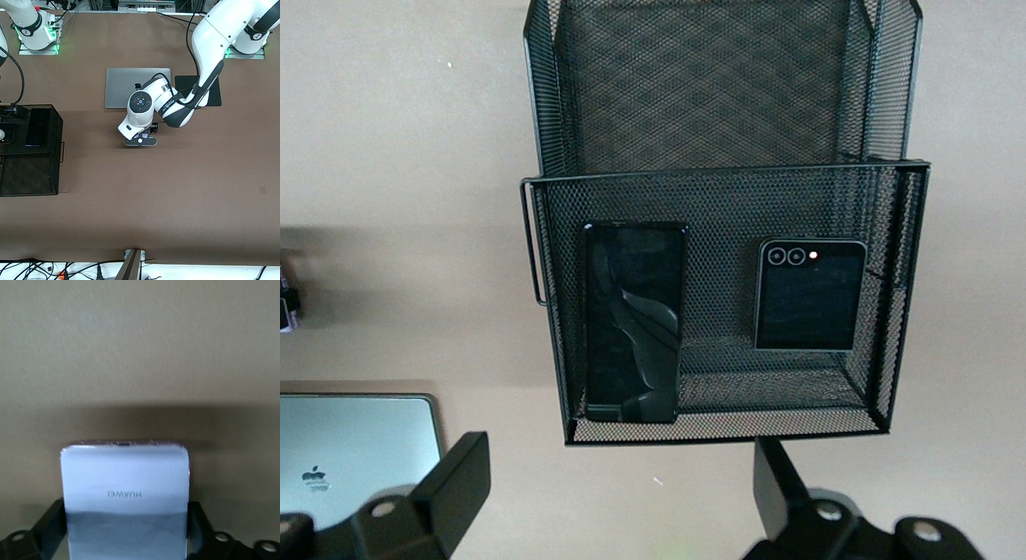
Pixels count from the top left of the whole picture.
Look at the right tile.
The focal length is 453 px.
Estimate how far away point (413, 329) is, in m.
0.48
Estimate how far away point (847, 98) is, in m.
0.40
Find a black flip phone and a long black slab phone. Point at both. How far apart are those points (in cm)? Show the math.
Black flip phone: at (809, 296), depth ~ 31.0 cm
Long black slab phone: at (633, 322), depth ~ 32.3 cm
Difference across the image ~ 12.3 cm
Depth difference = 32.3 - 31.0 = 1.3 cm
Straight-line distance = sqrt(difference across the image**2 + depth difference**2) = sqrt(12.3**2 + 1.3**2) = 12.4 cm
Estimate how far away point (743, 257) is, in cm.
33.4
